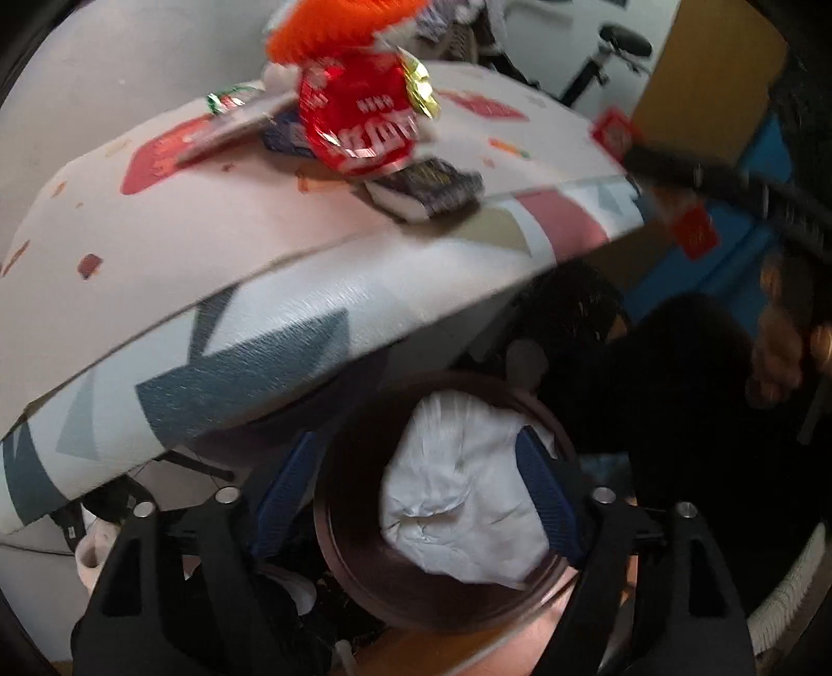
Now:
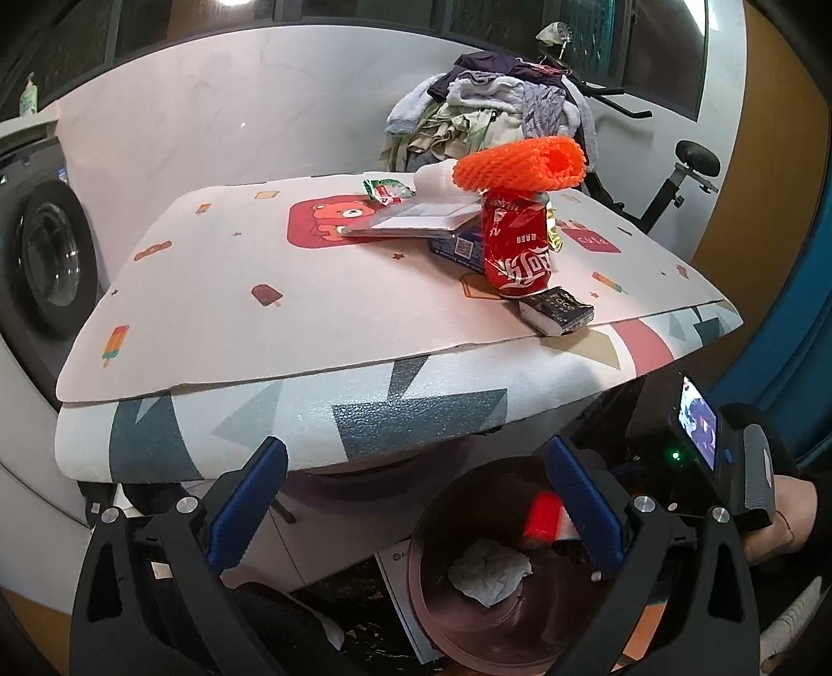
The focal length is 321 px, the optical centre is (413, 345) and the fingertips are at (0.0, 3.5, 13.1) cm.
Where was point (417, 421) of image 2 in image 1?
[225, 382]
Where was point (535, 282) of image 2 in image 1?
[391, 155]
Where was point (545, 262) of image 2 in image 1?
[408, 129]
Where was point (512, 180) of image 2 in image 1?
[322, 28]
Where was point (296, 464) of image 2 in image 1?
[124, 465]
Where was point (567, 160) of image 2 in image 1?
out of view
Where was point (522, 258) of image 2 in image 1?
[369, 127]
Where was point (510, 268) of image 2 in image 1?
[349, 140]
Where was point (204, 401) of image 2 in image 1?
[46, 416]
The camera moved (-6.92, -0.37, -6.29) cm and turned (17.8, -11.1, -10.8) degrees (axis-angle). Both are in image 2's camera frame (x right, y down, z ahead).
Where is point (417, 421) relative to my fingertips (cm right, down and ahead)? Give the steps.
Match in image 1: (225, 382)
Lens distortion: too large to triangulate
Estimated depth ≈ 19.7 cm
Right of the camera = (x − centre x) × depth / focal length = (417 − 413) × 19.7 / 321 = 0.2 cm
Down from the camera = (y − centre y) × depth / focal length = (421 − 345) × 19.7 / 321 = 4.7 cm
Offset = (right, down, depth) − fingertips = (0.2, 4.7, 19.7) − (0.0, 3.5, 13.1) = (0.2, 1.2, 6.6) cm
Between the fingers? no
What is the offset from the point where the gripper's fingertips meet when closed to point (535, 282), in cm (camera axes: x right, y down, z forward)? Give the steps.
Match in image 1: (391, 155)
Lens distortion: too large to triangulate
Estimated depth ≈ 26.6 cm
Right of the camera ≈ 10.8 cm
Down from the camera ≈ -5.6 cm
Offset = (right, down, depth) − fingertips = (10.8, -5.6, 26.6) − (0.0, 3.5, 13.1) = (10.8, -9.1, 13.5) cm
Between the fingers? no
